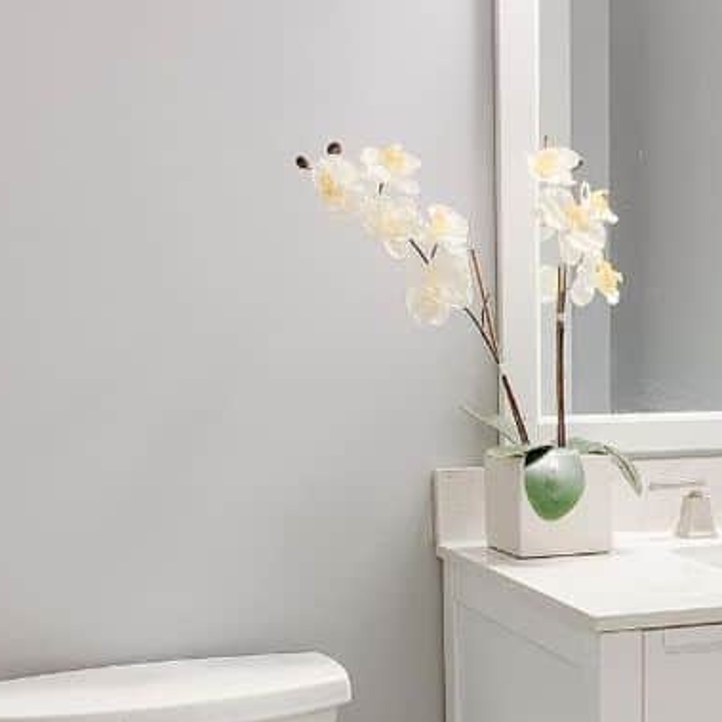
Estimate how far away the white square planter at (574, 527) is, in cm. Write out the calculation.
Edges: (485, 505), (614, 505)
True span: about 16.4 cm
Span in the image = 614 - 485 = 129 px
Focal length: about 1650 px
Depth = focal length * true span / span in the image = 1650 * 16.4 / 129 = 209.8 cm
